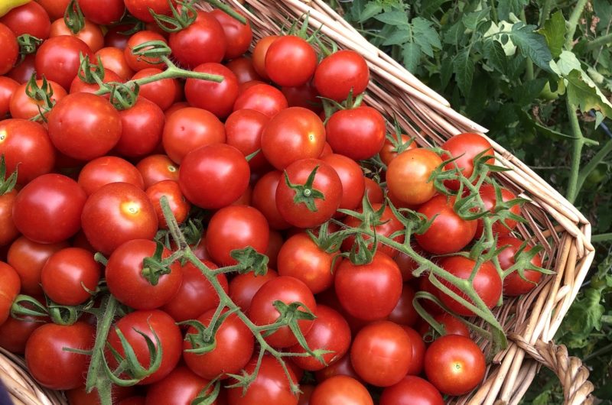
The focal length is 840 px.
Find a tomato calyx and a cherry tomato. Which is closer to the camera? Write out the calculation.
Tomato calyx: pixel (40, 96), depth: about 40.2 cm
Cherry tomato: pixel (118, 216), depth: about 35.5 cm
Comparison: 35.5 < 40.2
Answer: cherry tomato
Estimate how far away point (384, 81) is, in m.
0.456
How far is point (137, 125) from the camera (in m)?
0.397
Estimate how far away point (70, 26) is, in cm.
44.0
